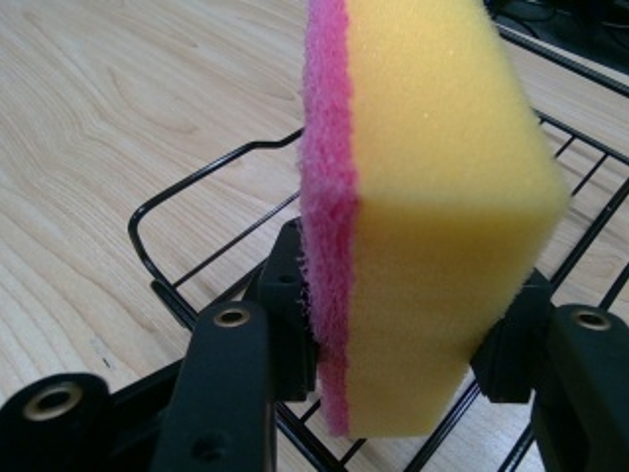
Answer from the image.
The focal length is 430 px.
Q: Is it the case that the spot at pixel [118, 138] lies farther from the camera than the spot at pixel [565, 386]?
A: Yes.
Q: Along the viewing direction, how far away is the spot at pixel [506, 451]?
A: 156mm.
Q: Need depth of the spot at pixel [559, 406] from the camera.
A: 66mm.
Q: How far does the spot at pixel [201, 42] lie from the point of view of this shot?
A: 329mm.
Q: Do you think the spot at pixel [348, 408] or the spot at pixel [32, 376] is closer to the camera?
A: The spot at pixel [348, 408].
